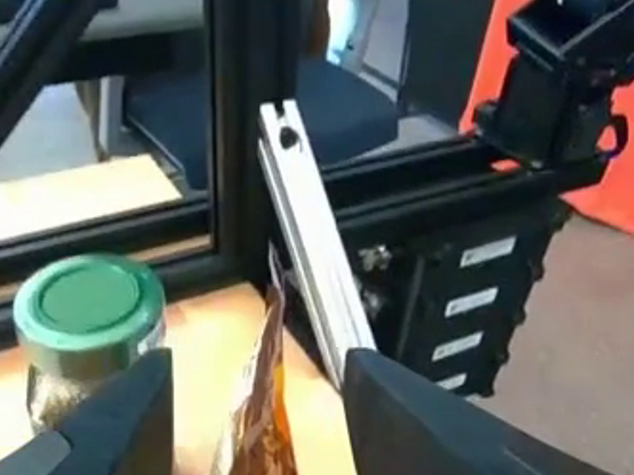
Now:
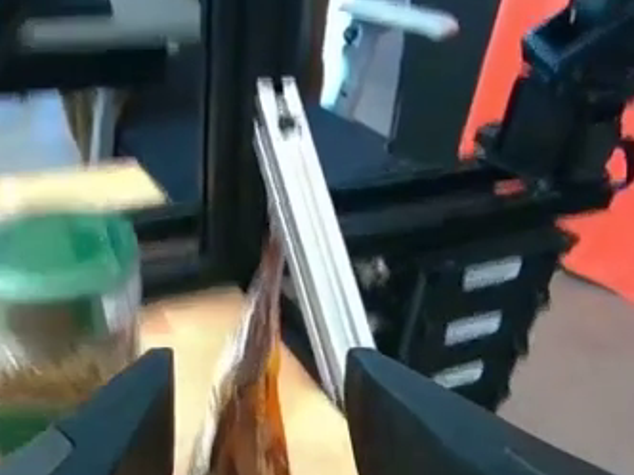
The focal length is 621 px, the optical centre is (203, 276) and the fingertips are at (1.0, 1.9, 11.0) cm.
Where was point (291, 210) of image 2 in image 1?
[293, 215]
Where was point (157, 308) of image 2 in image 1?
[174, 305]
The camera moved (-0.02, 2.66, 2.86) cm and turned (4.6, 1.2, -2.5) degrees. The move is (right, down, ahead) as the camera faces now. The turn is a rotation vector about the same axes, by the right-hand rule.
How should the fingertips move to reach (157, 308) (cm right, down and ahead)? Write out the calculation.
Match in image 1: (174, 305)
Lens distortion: small
Without the rotation = (174, 305) rotated by (-4.6, -1.2, 2.5) degrees = (158, 354)
Shift in y = 354 - 308 = 46 px
Pixels from centre = 354 - 276 = 78 px
Depth = (focal length × move down - pixels from centre × move ahead) / shift = (621 × 2.66 - 78 × 2.86) / 46 = (1651.86 - 223.08) / 46 = 1428.78 / 46 = 31.1 cm
Right of the camera = (x - centre x) × depth / focal length = (157 - 203) × 31.1 / 621 = -2.3 cm
Down from the camera = (y - centre y) × depth / focal length = (308 - 276) × 31.1 / 621 = 1.6 cm
Offset = (right, down, depth) - fingertips = (-2.3, 1.6, 31.1) - (1.0, 1.9, 11.0) = (-3.3, -0.3, 20.1) cm
Between the fingers? no
